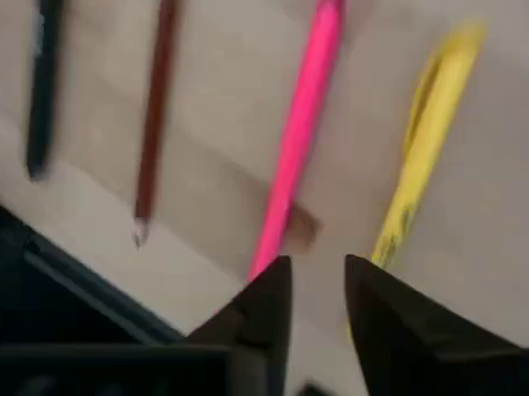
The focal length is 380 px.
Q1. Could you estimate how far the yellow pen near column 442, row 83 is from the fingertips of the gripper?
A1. 82mm

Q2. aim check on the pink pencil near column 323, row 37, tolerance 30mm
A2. nope

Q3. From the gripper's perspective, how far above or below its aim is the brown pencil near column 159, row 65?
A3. up 55mm

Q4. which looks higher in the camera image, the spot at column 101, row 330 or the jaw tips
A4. the jaw tips

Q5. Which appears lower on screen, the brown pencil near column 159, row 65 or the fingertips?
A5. the fingertips

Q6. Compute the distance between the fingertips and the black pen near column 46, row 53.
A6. 147mm

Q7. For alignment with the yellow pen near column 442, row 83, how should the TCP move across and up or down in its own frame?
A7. right 47mm / up 49mm

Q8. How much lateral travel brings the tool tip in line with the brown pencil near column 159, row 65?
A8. left 61mm

